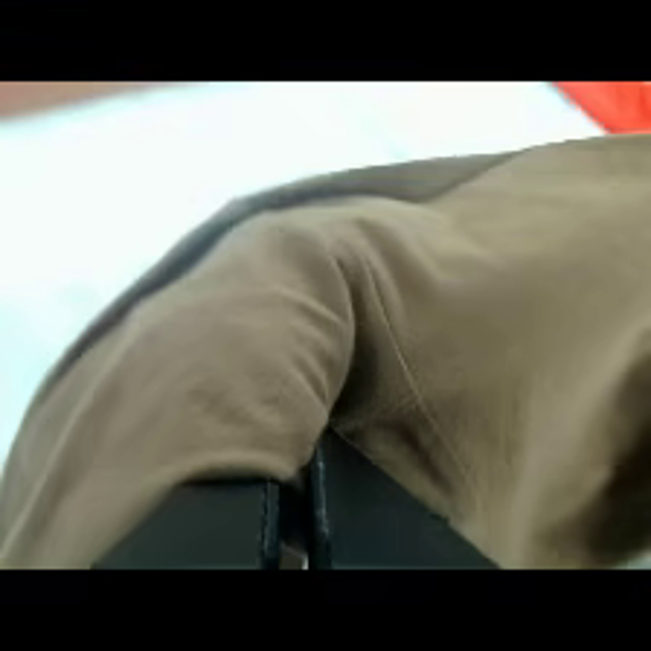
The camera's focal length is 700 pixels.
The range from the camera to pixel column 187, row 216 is 29.7 inches.
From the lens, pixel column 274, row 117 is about 34.7 inches away.
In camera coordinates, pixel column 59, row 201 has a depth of 28.2 inches.
